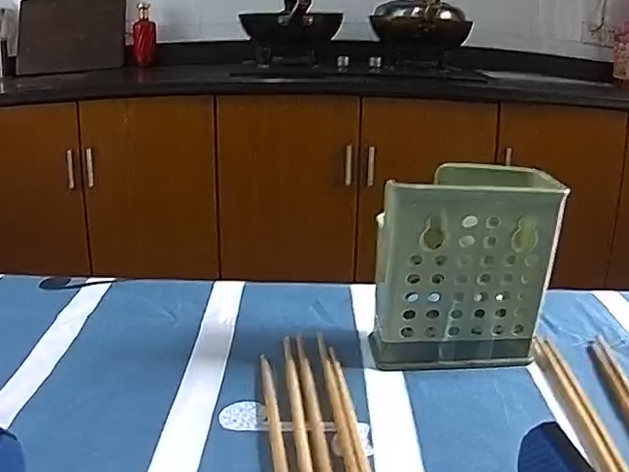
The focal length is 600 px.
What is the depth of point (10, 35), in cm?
191.4
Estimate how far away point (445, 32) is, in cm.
156.2
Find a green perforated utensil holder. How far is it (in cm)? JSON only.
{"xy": [468, 245], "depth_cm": 39.2}
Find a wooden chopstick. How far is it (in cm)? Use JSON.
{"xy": [268, 389], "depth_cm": 39.9}
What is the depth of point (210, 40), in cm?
194.6
